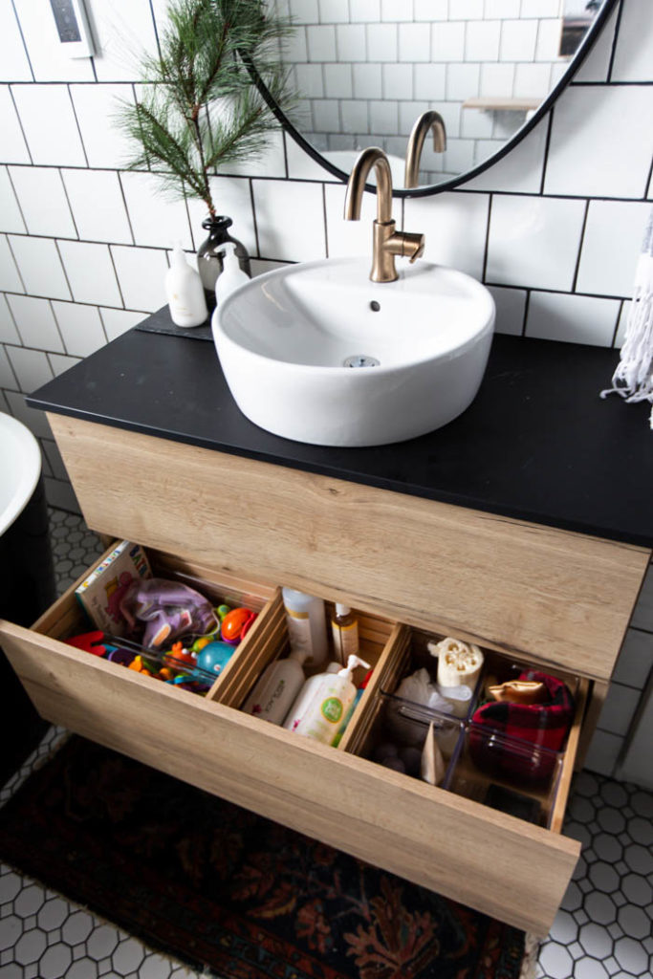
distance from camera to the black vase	5.1ft
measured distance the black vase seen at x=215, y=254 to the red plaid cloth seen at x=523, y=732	2.8ft
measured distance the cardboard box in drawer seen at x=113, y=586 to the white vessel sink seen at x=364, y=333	1.9ft
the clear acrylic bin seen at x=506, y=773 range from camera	4.7ft
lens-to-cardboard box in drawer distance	5.3ft
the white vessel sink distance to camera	4.7ft
